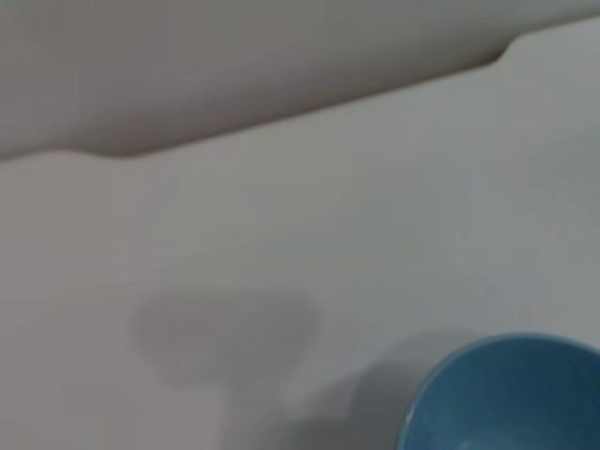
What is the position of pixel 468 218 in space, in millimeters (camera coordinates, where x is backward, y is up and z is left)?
(-396, 6, -121)

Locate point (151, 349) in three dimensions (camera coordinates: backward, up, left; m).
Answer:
(-0.325, -0.069, 0.081)

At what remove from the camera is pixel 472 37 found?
1.681 feet

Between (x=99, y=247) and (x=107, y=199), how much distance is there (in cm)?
3.8

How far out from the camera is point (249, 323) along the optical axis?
0.339m

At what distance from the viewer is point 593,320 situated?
1.190 ft

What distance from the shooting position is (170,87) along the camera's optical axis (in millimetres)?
403

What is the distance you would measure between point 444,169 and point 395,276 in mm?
102

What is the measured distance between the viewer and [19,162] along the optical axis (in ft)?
1.275

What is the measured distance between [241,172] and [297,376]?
0.151 metres

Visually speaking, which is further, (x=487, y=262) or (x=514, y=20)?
(x=514, y=20)

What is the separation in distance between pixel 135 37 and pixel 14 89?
0.078 meters

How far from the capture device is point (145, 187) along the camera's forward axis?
0.387 metres

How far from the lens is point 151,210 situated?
1.236 ft

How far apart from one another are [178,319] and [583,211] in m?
0.291

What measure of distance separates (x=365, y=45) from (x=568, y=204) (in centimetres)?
19.6

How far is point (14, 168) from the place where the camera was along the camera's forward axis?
0.386 m

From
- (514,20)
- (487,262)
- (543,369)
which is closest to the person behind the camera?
(543,369)

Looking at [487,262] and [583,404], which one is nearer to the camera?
[583,404]

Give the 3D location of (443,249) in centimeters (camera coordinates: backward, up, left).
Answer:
(-38.0, -1.5, -10.0)

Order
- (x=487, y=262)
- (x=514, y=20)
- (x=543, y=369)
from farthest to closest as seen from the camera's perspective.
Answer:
1. (x=514, y=20)
2. (x=487, y=262)
3. (x=543, y=369)

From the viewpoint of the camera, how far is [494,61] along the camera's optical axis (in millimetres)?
495

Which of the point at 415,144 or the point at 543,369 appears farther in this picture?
the point at 415,144
